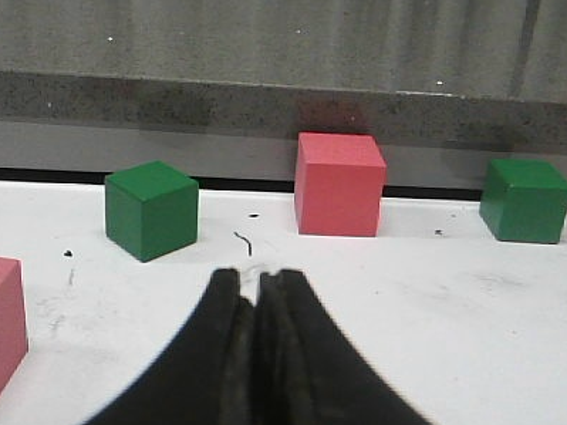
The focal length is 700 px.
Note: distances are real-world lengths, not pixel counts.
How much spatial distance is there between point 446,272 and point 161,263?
0.202m

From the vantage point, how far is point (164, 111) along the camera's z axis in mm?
559

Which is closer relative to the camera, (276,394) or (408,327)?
(276,394)

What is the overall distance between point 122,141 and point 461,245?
0.283 m

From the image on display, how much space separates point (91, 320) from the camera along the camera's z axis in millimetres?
422

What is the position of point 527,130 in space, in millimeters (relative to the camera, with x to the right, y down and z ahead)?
(202, -69, 581)

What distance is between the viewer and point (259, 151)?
58.2cm

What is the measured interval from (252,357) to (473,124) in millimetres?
504

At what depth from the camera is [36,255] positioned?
0.482 m

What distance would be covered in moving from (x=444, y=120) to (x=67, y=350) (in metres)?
0.345

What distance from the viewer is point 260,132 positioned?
1.881ft

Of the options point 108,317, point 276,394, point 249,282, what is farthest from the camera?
point 249,282

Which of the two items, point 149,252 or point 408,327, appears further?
point 149,252

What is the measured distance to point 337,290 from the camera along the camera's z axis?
473 mm

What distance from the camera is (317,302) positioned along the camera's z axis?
0.364 ft

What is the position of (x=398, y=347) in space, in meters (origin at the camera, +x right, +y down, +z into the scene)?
(0.068, 0.080, 0.425)

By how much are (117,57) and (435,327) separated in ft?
1.126

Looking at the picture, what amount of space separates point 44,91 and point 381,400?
518 mm

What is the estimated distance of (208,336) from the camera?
3.86 inches

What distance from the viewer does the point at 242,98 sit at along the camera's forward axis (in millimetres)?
556

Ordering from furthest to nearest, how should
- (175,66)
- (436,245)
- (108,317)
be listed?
(175,66)
(436,245)
(108,317)

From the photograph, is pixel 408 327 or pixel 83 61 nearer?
pixel 408 327

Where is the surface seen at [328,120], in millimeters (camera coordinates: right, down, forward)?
(37, -76, 569)
